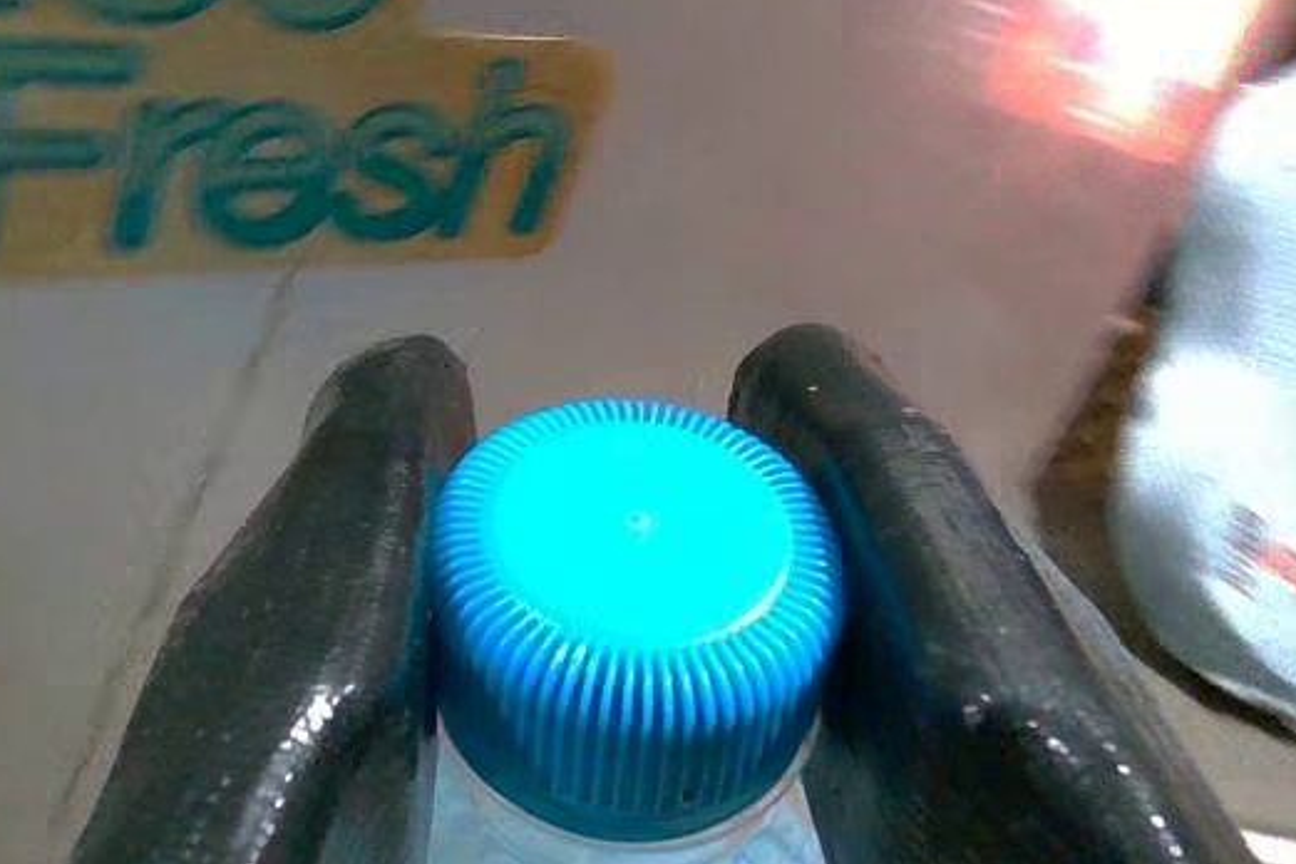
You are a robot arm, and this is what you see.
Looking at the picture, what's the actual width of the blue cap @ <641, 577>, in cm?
roughly 2.8cm

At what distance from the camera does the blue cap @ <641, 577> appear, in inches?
Around 2.7in.

